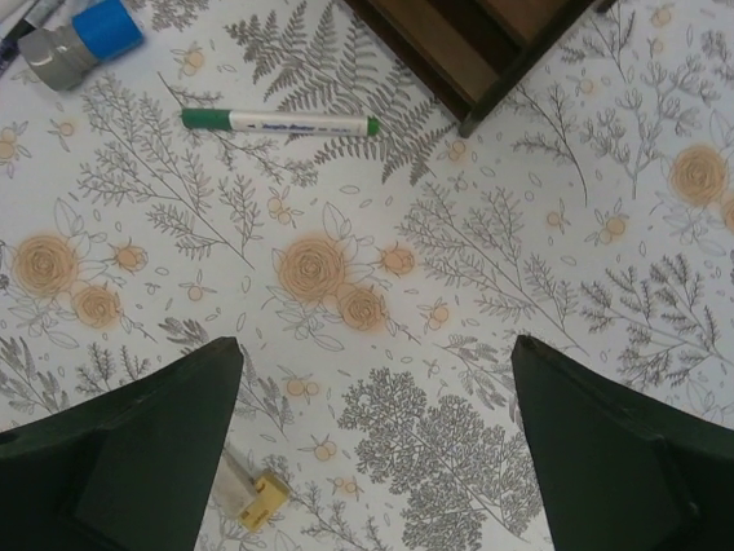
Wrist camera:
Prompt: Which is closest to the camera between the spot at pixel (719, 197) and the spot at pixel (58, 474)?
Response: The spot at pixel (58, 474)

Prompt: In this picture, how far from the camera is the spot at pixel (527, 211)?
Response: About 33.2 centimetres

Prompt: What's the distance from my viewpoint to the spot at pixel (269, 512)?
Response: About 32.4 centimetres

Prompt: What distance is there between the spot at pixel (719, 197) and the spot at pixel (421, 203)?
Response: About 20.1 centimetres

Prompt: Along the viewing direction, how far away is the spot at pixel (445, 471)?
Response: About 33.7 centimetres

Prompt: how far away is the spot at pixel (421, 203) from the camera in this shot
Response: About 33.1 centimetres

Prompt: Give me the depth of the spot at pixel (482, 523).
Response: About 33.8 centimetres

